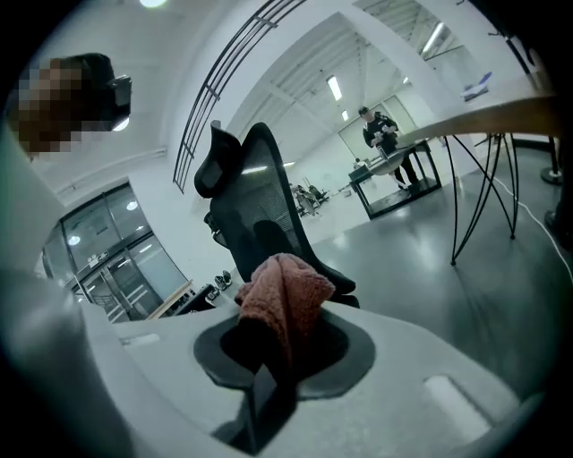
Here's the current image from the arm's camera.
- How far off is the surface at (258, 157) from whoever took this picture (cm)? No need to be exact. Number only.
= 34
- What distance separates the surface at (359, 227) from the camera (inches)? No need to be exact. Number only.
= 65
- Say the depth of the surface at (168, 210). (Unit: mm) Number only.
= 3170
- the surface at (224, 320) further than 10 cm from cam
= no
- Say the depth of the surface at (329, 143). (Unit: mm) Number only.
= 5383
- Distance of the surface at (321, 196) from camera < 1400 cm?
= yes
